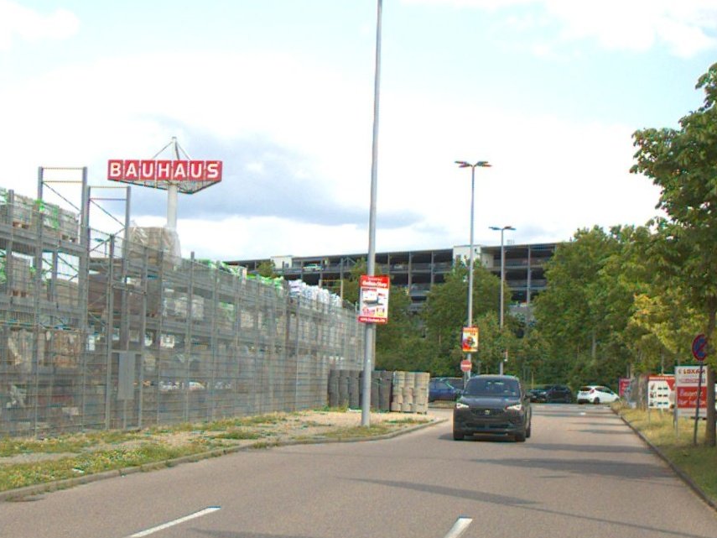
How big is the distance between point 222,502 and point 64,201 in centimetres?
1457

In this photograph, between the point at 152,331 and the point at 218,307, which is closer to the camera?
the point at 152,331

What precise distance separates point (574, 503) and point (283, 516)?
4.35m

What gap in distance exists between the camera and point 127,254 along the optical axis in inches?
1272

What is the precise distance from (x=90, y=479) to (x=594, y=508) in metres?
7.24

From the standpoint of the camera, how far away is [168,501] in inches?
639

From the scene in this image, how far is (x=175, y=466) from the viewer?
22837mm

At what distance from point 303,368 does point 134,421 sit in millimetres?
19553

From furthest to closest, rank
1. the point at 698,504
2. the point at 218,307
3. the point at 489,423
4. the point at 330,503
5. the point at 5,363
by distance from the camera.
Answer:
the point at 218,307
the point at 489,423
the point at 5,363
the point at 698,504
the point at 330,503

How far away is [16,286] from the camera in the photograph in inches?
1024

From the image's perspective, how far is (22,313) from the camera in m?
24.6

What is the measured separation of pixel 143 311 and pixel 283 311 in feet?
50.0

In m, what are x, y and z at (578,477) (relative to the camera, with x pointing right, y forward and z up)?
(3.54, 21.84, -3.20)

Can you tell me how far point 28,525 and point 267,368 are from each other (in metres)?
31.1

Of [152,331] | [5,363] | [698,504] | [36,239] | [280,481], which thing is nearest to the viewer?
[698,504]

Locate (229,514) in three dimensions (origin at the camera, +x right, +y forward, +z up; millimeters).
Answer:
(-1422, 14793, -2569)

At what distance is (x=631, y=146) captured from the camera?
22.7m

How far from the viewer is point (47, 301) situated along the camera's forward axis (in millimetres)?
27660

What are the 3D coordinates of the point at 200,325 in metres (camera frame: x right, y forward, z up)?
(-4.25, 36.13, -1.43)

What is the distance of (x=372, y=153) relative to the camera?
37.7 m

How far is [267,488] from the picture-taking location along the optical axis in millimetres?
18252

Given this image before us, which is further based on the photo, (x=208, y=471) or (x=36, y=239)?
(x=36, y=239)

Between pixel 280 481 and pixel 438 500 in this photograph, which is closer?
pixel 438 500
